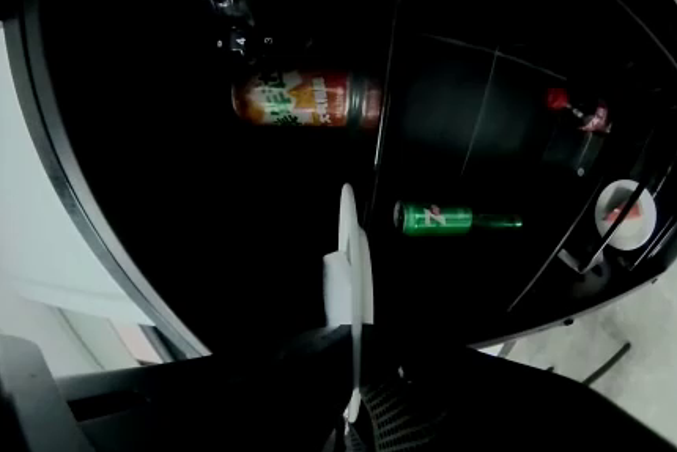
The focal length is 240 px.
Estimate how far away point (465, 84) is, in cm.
31.4
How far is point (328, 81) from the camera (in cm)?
19.4
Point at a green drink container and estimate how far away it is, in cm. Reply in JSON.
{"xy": [447, 218], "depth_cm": 33.7}
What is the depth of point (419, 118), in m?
0.334
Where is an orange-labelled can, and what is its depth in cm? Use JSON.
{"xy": [299, 101], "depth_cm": 20.0}
